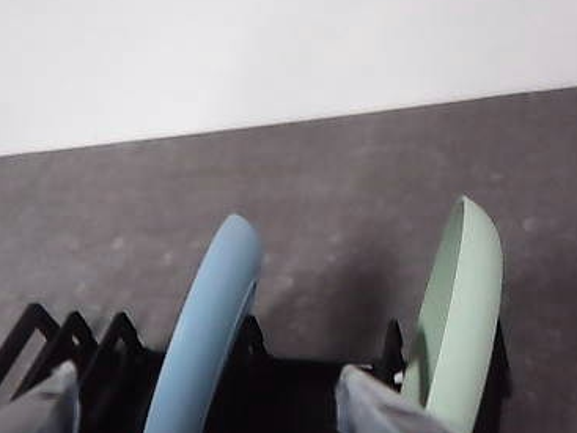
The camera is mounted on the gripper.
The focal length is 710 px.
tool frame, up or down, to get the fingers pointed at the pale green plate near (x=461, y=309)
Down
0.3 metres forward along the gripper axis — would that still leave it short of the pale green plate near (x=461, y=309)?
No
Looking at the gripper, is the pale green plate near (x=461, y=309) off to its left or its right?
Right
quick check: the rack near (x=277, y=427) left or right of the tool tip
Right
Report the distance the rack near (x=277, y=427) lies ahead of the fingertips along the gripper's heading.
340 millimetres
